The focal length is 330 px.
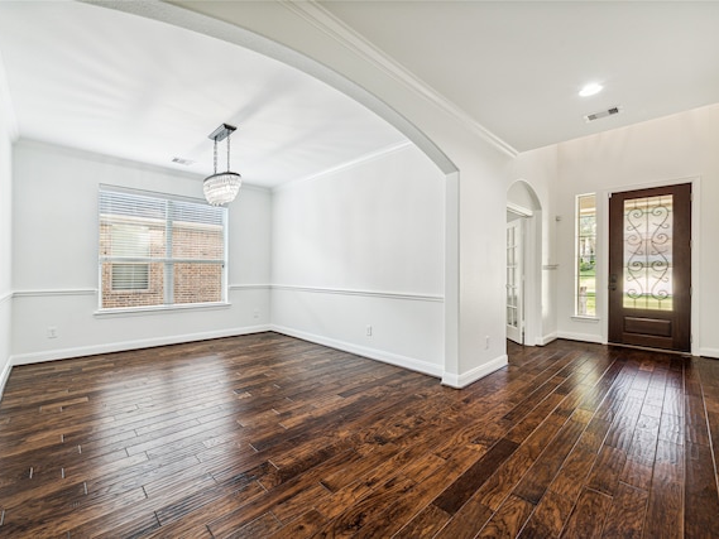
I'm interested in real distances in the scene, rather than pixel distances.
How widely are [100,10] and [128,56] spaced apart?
0.44m

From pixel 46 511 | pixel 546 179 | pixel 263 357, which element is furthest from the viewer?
pixel 546 179

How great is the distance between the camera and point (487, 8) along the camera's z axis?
1.89 metres

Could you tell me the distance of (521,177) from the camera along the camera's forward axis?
4.53 m

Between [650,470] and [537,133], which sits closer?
[650,470]

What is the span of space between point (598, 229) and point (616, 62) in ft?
11.8

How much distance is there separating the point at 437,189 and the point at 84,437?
12.3 ft

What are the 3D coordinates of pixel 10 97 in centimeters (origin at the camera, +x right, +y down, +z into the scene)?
(-314, -155, 283)

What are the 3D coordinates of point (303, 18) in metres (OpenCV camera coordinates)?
(-0.32, -1.43, 1.87)

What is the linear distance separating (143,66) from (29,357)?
3745mm

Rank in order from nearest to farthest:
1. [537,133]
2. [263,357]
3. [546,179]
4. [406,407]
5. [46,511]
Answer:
1. [46,511]
2. [406,407]
3. [537,133]
4. [263,357]
5. [546,179]

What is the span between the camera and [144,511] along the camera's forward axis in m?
1.55

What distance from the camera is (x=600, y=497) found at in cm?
174

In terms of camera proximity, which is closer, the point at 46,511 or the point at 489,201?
the point at 46,511

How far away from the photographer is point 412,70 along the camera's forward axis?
249cm

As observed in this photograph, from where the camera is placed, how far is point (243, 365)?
12.9ft

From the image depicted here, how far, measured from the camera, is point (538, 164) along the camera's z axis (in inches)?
201

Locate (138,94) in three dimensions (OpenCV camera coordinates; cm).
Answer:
(-193, -153, 279)

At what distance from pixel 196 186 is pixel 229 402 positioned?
3.79 meters

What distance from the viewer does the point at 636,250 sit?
197 inches

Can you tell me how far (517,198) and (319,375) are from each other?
147 inches

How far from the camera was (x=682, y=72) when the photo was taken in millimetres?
2528

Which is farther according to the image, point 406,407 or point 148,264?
point 148,264
